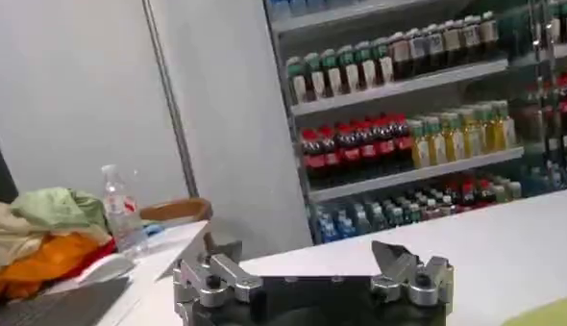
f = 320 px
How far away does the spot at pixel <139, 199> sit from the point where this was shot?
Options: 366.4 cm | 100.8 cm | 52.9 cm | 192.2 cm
192.2 cm
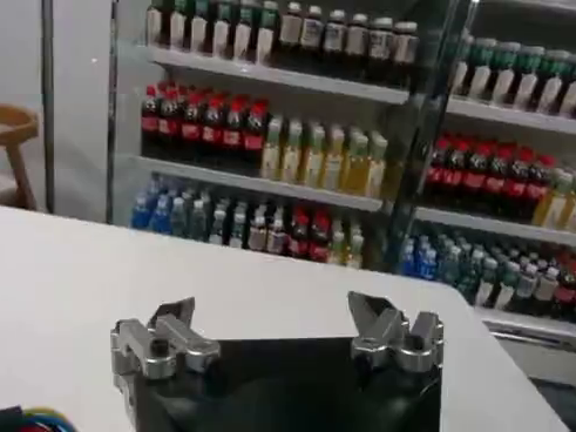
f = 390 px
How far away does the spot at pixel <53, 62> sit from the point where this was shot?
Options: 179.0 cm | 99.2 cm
179.0 cm
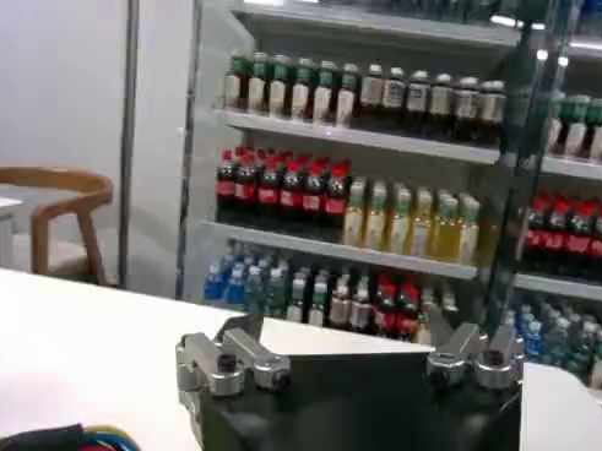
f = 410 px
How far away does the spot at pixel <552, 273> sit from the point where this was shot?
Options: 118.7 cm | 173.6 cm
118.7 cm
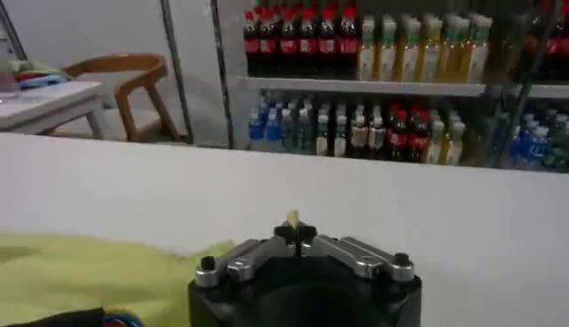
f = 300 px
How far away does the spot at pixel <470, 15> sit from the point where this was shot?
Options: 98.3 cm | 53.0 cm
98.3 cm
